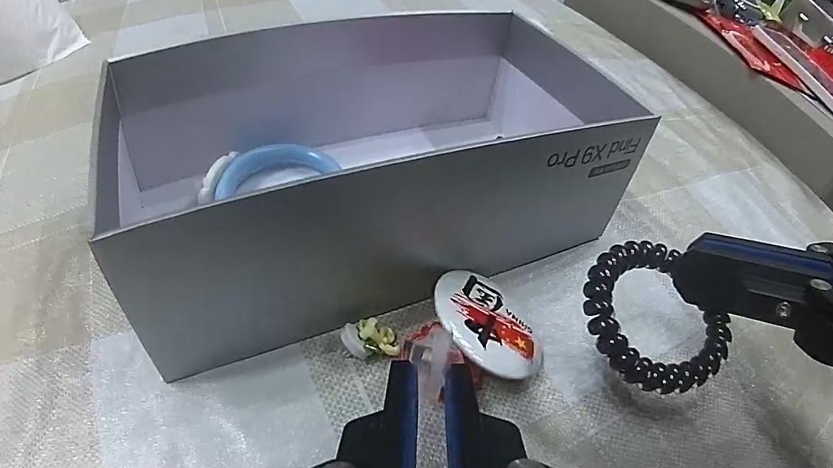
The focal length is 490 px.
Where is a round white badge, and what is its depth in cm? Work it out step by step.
Position in the image: (471, 307)
Edges: (444, 274), (526, 377)
Apparent size = sqrt((526 - 444)^2 + (377 - 274)^2) = 132 px
Physical size ≈ 4.1 cm
Distance = focal length * physical size / apparent size = 490 * 4.1 / 132 = 15.2 cm
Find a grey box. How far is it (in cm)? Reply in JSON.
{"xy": [485, 150], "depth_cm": 12.6}
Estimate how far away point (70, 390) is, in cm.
12.1
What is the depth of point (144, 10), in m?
0.324
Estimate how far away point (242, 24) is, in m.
0.311
